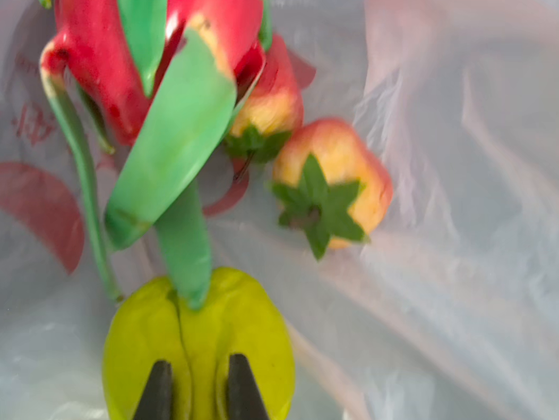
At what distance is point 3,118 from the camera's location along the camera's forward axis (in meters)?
0.136

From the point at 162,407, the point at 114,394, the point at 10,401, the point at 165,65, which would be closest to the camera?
the point at 162,407

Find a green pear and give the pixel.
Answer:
(263, 332)

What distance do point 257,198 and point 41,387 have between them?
0.133 m

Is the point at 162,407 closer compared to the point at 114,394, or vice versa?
the point at 162,407

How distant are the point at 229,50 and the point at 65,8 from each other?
0.061 meters

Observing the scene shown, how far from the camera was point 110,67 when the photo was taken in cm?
11.1

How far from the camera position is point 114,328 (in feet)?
0.309

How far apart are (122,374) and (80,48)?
100 millimetres

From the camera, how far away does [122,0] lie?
0.104 metres

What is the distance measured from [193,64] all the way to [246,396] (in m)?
0.088

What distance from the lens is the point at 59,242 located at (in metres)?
0.153

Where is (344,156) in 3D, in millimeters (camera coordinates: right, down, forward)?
(27, -23, 167)

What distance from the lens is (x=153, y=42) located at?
107 millimetres

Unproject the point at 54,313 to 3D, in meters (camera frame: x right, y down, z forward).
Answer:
(-0.105, 0.046, 0.151)

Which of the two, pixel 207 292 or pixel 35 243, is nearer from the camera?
pixel 207 292

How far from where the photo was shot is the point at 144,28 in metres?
0.106

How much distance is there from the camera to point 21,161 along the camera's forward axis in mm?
141
